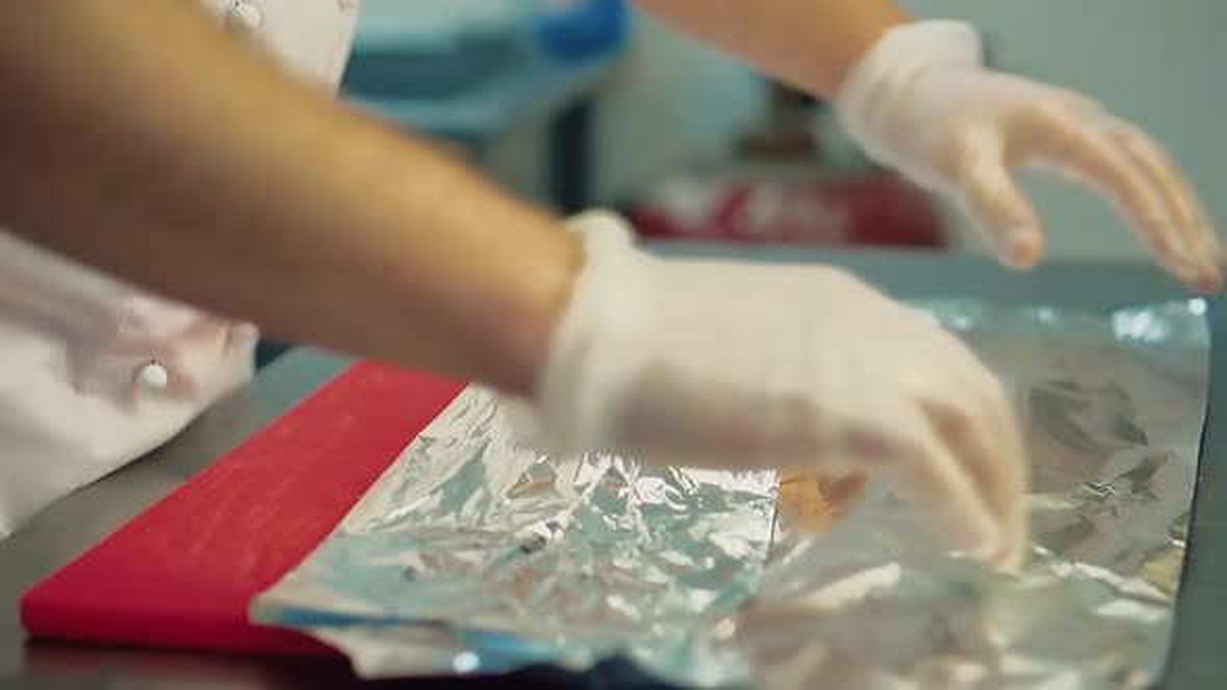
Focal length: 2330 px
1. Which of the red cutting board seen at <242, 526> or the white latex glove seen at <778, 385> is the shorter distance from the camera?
white latex glove
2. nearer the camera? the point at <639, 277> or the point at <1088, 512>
point at <639, 277>
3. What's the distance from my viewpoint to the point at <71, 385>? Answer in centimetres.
106.8
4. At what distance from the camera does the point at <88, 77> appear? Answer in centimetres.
77.0
